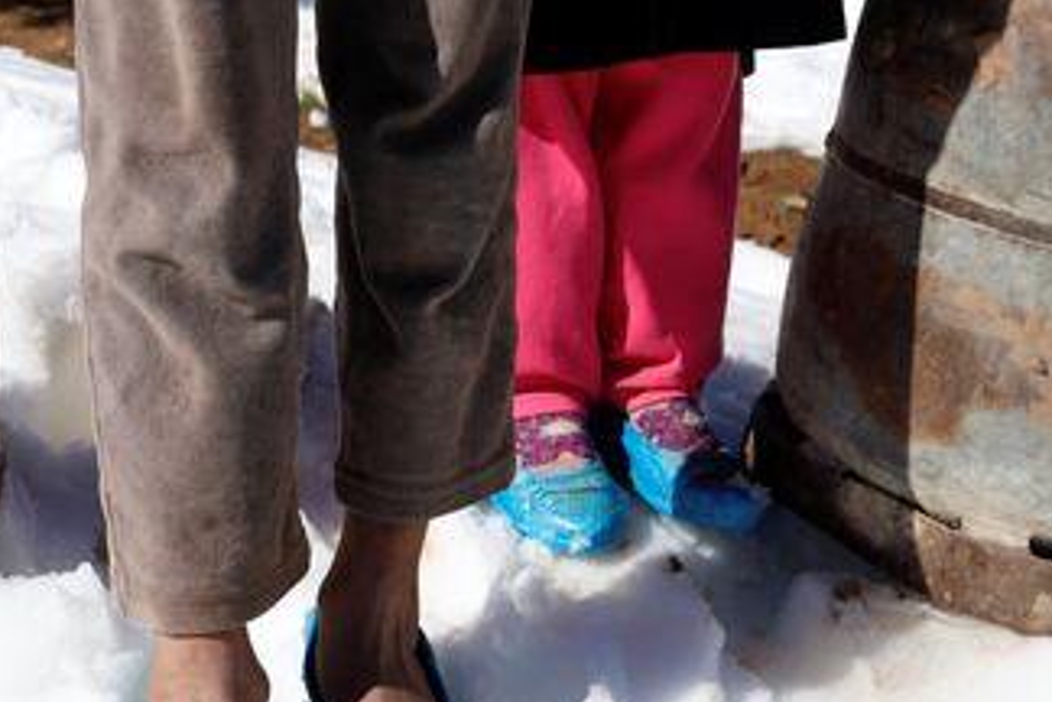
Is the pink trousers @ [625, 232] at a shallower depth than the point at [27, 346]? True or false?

True

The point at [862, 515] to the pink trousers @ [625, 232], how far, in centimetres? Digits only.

22.3

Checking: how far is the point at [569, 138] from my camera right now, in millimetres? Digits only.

1108

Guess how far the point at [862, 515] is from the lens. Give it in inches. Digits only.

42.2

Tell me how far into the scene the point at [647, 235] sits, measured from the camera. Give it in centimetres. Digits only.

113.9

